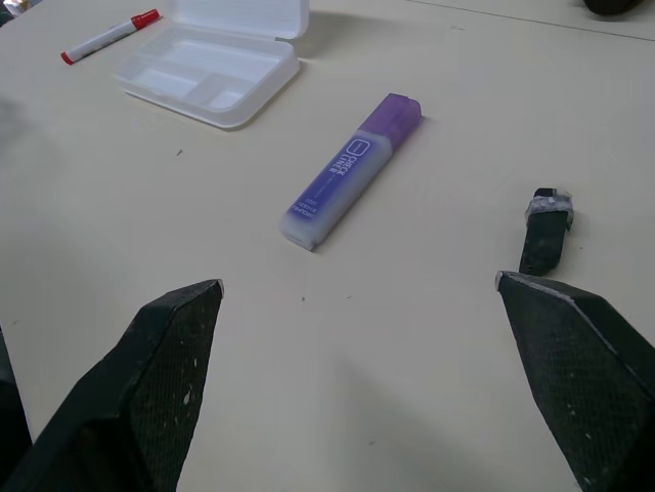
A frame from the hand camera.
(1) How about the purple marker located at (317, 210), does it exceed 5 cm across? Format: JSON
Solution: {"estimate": false}
